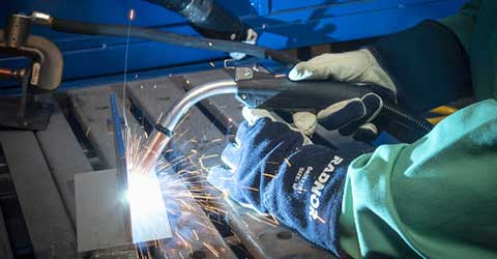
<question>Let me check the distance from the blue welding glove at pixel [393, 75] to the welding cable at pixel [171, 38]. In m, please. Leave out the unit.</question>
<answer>0.33</answer>
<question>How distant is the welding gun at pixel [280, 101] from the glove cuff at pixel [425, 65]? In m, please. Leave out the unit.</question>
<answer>0.23</answer>
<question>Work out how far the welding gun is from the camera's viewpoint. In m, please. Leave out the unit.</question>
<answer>1.11</answer>
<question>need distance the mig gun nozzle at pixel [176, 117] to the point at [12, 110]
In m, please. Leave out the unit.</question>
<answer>0.29</answer>
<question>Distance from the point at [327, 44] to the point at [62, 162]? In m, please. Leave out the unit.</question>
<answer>0.63</answer>
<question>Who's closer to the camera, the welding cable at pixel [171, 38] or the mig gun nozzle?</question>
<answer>mig gun nozzle</answer>
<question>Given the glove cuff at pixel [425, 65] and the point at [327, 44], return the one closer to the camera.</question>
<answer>glove cuff at pixel [425, 65]</answer>
